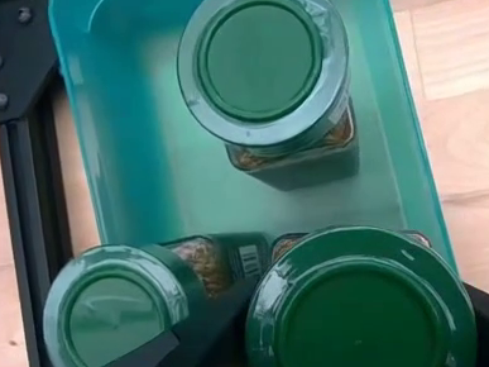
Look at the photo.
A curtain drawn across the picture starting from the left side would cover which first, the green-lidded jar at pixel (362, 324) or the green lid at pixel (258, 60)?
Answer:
the green lid
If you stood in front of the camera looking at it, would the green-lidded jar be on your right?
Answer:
no
